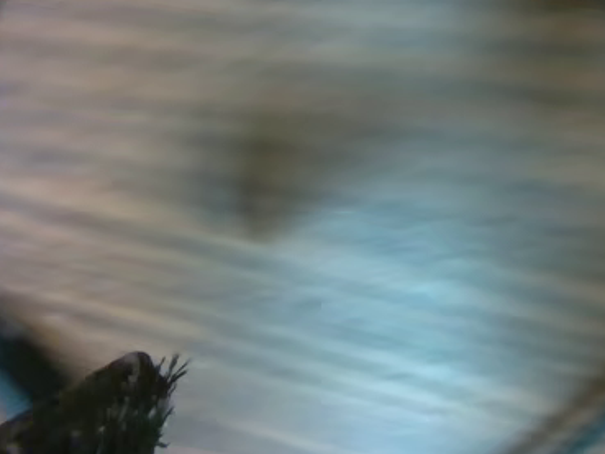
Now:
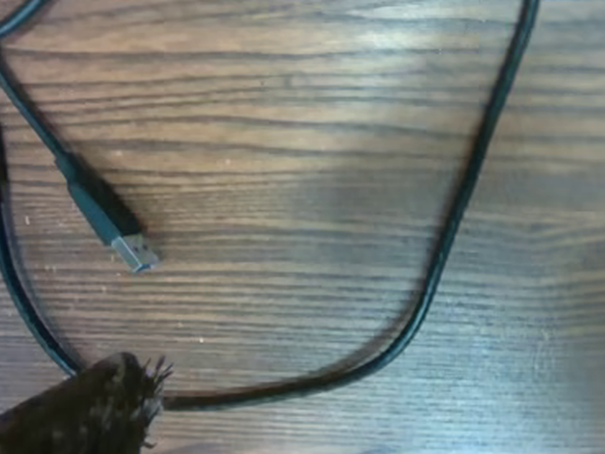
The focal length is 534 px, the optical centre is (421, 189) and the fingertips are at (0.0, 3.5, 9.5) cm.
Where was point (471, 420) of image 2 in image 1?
out of view
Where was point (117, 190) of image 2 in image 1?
[47, 355]
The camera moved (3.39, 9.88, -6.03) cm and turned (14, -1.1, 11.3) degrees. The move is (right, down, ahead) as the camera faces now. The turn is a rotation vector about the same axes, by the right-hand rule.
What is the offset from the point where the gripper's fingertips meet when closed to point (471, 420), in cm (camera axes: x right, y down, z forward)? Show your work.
Match in image 1: out of view, so can't triangulate
Estimated depth ~ 20.1 cm
Right of the camera = (x - centre x) * depth / focal length = (471 - 421) * 20.1 / 534 = 1.9 cm
Down from the camera = (y - centre y) * depth / focal length = (420 - 189) * 20.1 / 534 = 8.7 cm
Offset = (right, down, depth) - fingertips = (1.9, 8.7, 20.1) - (0.0, 3.5, 9.5) = (1.9, 5.2, 10.6) cm
Between the fingers? no
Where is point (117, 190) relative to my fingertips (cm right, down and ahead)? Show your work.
Match in image 1: (47, 355)
Lens distortion: small
Corrected for the turn = (47, 355) rotated by (-14, 1.1, -11.3) degrees = (71, 591)
Disparity in y = 591 - 190 = 401 px
Pixels from centre = 591 - 189 = 402 px
Depth = (focal length * move down - pixels from centre * move ahead) / disparity = (534 * 9.88 - 402 * (-6.03)) / 401 = (5275.92 - (-2424.06)) / 401 = 7699.98 / 401 = 19.2 cm
Right of the camera = (x - centre x) * depth / focal length = (117 - 421) * 19.2 / 534 = -10.9 cm
Down from the camera = (y - centre y) * depth / focal length = (190 - 189) * 19.2 / 534 = 0.0 cm
Offset = (right, down, depth) - fingertips = (-10.9, 0.0, 19.2) - (0.0, 3.5, 9.5) = (-10.9, -3.5, 9.7) cm
Between the fingers? no
